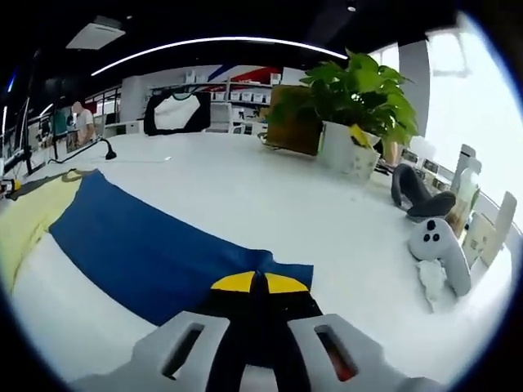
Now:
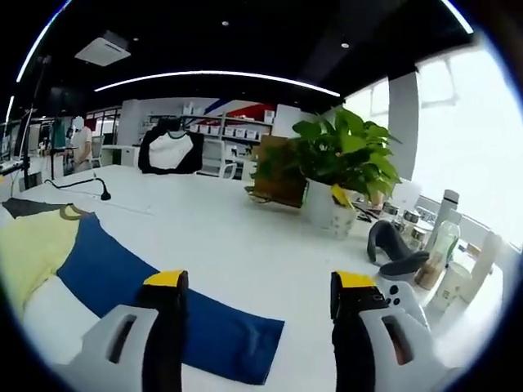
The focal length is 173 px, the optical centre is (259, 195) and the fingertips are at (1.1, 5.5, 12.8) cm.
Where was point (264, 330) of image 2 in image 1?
[295, 276]
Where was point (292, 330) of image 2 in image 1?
[321, 272]
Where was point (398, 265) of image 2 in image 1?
[425, 207]
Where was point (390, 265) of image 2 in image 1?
[417, 207]
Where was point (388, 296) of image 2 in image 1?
[425, 233]
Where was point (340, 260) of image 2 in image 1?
[366, 201]
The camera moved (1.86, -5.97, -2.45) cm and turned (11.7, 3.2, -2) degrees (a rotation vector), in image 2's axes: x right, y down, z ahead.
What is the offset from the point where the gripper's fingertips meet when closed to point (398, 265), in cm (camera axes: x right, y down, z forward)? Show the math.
Match in image 1: (425, 207)
Lens distortion: too large to triangulate
Estimated depth ≈ 21.6 cm
Right of the camera ≈ 25.1 cm
Down from the camera ≈ 12.8 cm
Offset = (right, down, depth) − fingertips = (25.1, 12.8, 21.6) − (1.1, 5.5, 12.8) = (24.0, 7.3, 8.8) cm
Would the fingertips close on that exact spot? no
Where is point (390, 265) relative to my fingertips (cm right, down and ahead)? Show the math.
Match in image 1: (417, 207)
Lens distortion: too large to triangulate
Estimated depth ≈ 23.5 cm
Right of the camera ≈ 24.6 cm
Down from the camera ≈ 13.3 cm
Offset = (right, down, depth) − fingertips = (24.6, 13.3, 23.5) − (1.1, 5.5, 12.8) = (23.5, 7.8, 10.7) cm
Would the fingertips close on that exact spot? no
